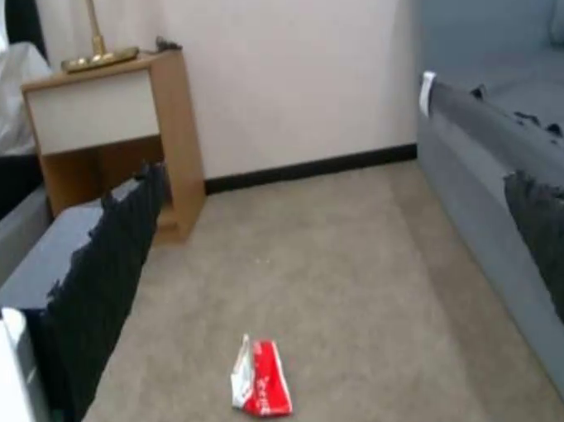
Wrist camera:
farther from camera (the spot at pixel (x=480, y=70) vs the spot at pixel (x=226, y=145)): spot at pixel (x=226, y=145)
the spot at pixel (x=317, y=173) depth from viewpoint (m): 1.5
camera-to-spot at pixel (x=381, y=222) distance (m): 1.2
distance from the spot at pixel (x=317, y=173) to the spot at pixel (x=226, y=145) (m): 0.4
